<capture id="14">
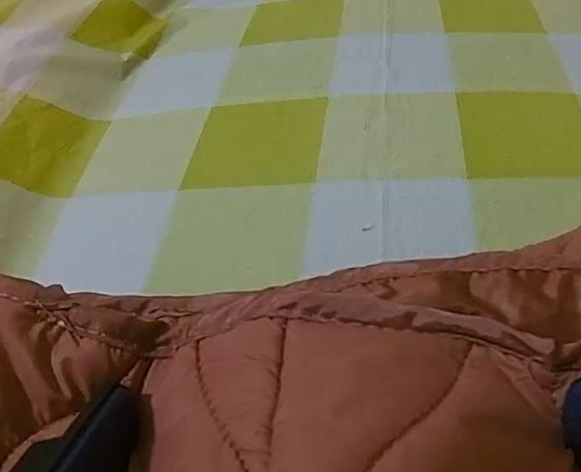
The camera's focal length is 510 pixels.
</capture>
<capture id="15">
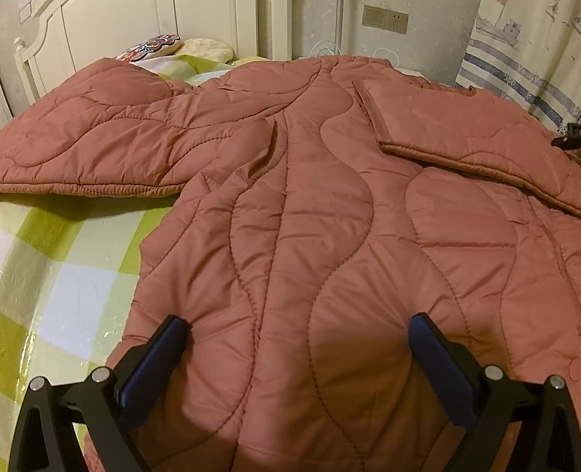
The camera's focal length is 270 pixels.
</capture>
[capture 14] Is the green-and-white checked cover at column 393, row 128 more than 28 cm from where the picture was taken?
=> no
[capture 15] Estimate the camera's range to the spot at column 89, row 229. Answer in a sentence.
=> It's roughly 17.2 cm from the lens.
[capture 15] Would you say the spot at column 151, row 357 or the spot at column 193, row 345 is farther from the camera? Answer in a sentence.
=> I think the spot at column 193, row 345.
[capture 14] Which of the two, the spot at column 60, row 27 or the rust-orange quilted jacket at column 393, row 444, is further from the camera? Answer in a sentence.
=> The spot at column 60, row 27 is deeper.
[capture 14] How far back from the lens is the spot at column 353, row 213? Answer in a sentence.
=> It's about 17.9 cm away.
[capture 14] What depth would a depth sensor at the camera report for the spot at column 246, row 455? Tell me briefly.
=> Close to 9.5 cm.
